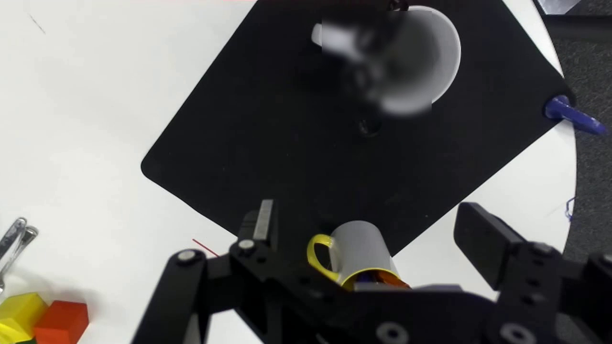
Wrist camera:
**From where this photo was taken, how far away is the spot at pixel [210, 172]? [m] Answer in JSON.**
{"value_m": 0.430}

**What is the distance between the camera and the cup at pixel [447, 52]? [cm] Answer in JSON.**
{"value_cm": 29.2}

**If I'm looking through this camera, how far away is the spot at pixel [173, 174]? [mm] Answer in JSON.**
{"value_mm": 429}

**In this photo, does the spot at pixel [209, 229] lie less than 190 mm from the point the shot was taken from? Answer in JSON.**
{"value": false}

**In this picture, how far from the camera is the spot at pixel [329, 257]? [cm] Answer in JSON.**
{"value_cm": 48.9}

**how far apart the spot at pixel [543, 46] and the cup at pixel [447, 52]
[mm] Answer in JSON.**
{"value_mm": 174}

